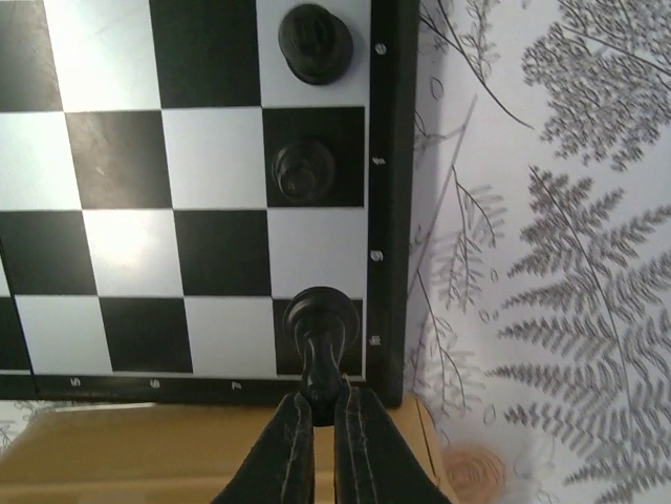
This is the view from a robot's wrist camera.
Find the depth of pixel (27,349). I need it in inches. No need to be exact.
7 in.
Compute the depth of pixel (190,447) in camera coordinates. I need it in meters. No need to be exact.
0.16 m.
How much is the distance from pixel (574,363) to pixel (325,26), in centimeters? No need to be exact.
15 cm.
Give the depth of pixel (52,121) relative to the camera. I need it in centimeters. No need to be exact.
14 cm.
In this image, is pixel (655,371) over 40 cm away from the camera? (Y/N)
N.
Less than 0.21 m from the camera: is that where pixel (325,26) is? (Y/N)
Y.
